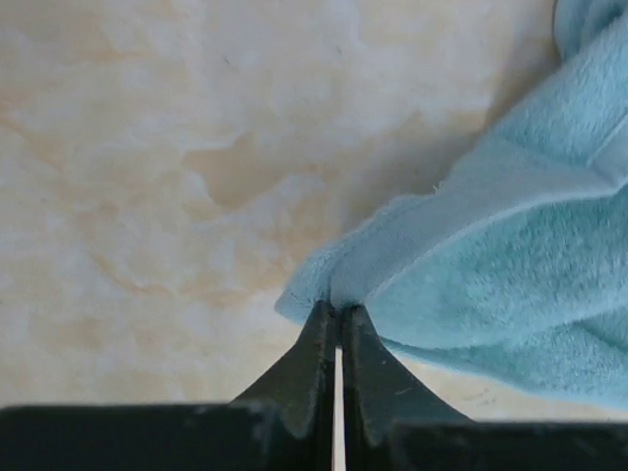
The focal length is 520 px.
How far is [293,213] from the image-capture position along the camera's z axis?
0.727 feet

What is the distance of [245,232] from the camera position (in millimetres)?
222

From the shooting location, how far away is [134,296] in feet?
0.735

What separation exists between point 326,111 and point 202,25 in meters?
0.058

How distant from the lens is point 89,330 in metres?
0.226

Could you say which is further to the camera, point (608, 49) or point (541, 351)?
point (541, 351)

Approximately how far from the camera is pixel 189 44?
0.676 feet

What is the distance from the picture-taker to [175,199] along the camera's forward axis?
0.217 m

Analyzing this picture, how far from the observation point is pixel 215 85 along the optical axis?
21.0 centimetres

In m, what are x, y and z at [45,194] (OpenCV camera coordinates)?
(-0.108, -0.016, 0.214)

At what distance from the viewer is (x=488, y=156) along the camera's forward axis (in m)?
0.206

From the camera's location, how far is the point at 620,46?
192 mm

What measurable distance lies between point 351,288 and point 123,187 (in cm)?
11.8

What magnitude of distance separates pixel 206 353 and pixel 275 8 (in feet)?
0.486

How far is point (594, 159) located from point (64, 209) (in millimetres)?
216

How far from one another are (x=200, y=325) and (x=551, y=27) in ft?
0.648

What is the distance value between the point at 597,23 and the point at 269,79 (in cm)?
13.6

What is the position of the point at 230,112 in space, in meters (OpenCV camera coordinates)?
(-0.034, -0.050, 0.212)

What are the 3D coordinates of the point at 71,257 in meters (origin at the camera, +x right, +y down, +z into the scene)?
(-0.101, 0.009, 0.219)
